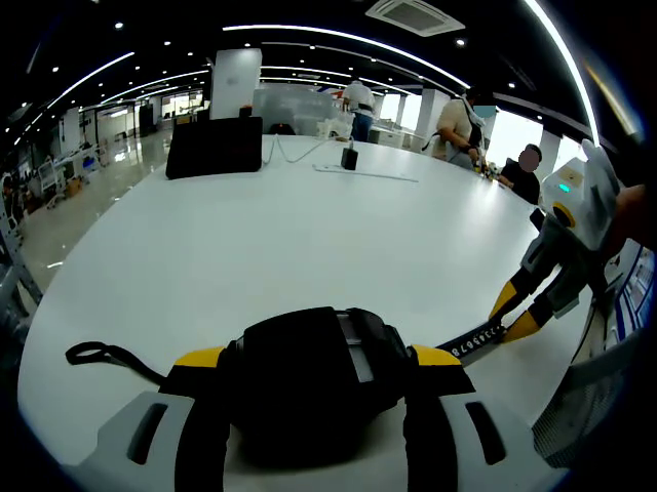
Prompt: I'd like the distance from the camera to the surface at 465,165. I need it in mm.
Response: Close to 1238 millimetres.

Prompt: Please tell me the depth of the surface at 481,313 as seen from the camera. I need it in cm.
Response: 19.9 centimetres from the camera.

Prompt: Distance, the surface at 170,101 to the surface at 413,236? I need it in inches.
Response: Just about 247.5 inches.

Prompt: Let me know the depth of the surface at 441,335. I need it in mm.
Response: It's about 174 millimetres away.

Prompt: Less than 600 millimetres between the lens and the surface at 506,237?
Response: yes

